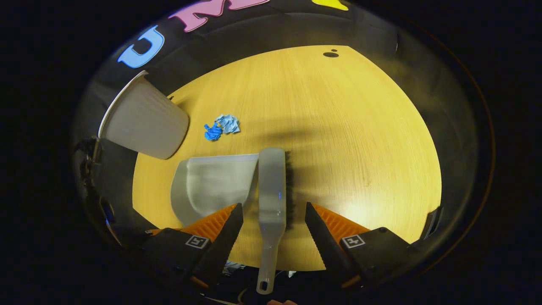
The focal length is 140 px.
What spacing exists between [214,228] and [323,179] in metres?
0.172

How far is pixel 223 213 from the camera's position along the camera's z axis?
0.119m

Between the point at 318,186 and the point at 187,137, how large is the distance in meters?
0.346

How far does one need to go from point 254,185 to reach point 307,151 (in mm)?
111

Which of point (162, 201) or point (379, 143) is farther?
point (162, 201)

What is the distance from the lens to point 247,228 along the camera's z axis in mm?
202

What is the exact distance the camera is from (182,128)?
306 millimetres

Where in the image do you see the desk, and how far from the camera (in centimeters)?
[360,140], 20.4 centimeters

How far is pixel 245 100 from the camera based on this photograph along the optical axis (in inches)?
12.31

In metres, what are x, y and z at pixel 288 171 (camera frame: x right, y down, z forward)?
(0.028, 0.029, 0.221)

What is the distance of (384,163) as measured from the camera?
17.5 centimetres

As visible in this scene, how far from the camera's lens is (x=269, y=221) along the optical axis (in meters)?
0.154

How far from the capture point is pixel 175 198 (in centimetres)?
22.0

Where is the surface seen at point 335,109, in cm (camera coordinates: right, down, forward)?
(13.1, -10.8, 24.1)

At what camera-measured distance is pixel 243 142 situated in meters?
0.266

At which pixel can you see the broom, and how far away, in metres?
[272,190], 0.167 metres

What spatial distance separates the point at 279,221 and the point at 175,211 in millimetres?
212

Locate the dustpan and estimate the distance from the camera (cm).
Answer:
(211, 187), 24.2 cm

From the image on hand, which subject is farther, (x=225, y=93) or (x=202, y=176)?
(x=225, y=93)
